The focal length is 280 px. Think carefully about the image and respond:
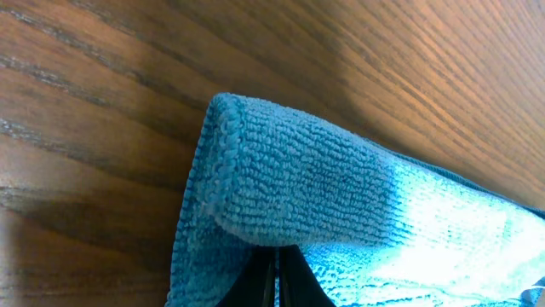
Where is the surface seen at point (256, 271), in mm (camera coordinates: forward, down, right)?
(69, 29, -4)

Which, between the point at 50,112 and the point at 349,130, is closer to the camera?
the point at 50,112

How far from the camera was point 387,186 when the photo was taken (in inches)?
3.74

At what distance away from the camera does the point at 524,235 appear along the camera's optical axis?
16.6 cm

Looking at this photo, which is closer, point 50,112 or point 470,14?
point 50,112

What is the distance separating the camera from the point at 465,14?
5.90 inches

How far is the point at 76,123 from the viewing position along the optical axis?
67 mm

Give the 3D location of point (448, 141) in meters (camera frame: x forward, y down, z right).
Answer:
(0.156, -0.007, 0.099)

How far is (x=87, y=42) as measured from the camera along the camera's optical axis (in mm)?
66

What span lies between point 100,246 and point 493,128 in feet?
0.743

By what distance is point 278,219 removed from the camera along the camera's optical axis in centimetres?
7.2

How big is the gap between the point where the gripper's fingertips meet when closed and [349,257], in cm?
2.9

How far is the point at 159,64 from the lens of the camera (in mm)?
75

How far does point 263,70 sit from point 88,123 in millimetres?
52

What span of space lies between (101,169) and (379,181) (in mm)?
83

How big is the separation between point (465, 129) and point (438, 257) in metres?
0.083

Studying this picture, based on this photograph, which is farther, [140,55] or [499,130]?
[499,130]

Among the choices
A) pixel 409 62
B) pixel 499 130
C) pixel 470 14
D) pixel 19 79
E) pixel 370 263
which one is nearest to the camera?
pixel 19 79

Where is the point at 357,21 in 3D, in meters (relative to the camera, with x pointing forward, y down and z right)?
(0.110, -0.053, 0.033)

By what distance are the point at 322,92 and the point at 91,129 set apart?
0.075 m

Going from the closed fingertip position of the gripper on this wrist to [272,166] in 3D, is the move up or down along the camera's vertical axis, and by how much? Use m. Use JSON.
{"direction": "up", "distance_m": 0.031}

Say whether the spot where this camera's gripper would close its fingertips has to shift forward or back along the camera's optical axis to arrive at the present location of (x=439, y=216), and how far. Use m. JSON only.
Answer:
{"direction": "forward", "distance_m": 0.021}

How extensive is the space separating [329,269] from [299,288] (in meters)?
0.043

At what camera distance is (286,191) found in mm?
72

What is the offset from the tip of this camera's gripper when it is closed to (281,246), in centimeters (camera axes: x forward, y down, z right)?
(-2.0, -0.9, 0.3)

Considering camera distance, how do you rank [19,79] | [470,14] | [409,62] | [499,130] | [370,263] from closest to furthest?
[19,79], [370,263], [409,62], [470,14], [499,130]

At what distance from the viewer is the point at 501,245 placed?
6.12 inches
